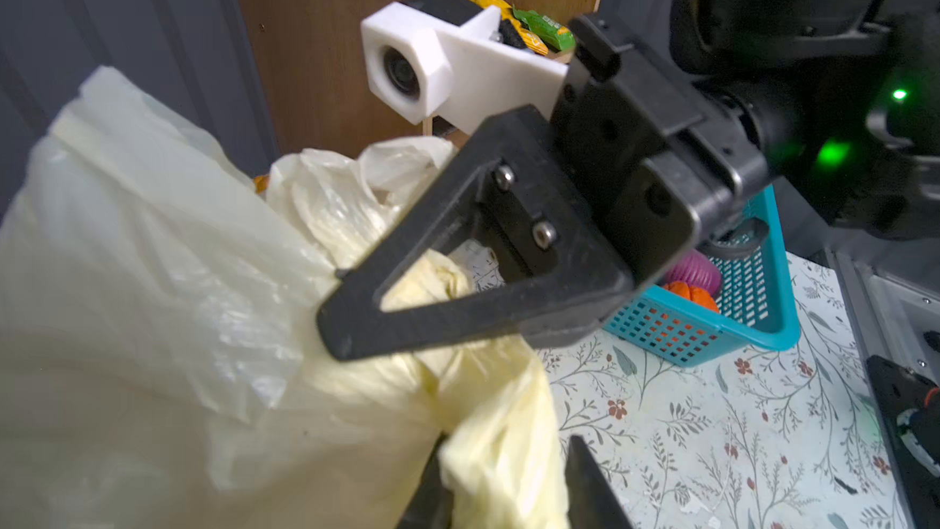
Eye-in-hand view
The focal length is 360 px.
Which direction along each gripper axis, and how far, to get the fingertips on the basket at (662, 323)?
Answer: right 14.3 centimetres, down 11.7 centimetres, forward 20.7 centimetres
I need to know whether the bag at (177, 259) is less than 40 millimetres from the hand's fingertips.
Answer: no
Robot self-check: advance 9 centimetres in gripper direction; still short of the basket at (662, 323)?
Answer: yes
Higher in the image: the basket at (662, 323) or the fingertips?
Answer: the basket at (662, 323)
